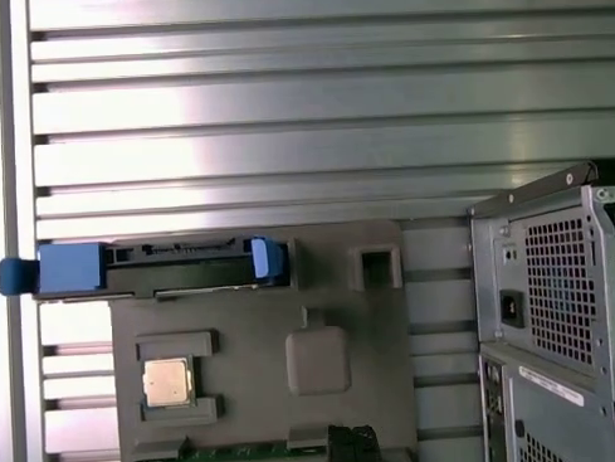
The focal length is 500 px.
Tell me how far into the scene point (264, 393) sits, measured from the camera.
=> 35.9 cm
Tell me how far into the scene point (311, 263) sits, measured from the camera.
=> 36.7 cm
Tell me how far into the scene point (198, 392) sits, measured from the camera.
=> 35.8 cm
Tell me how far into the scene point (73, 427) sits, measured from the camera.
=> 36.5 cm
Tell me how far into the scene point (6, 131) sits, measured from the camera.
=> 38.5 cm
Tell me how far into the scene point (34, 14) sits, measured from the camera.
=> 38.9 cm
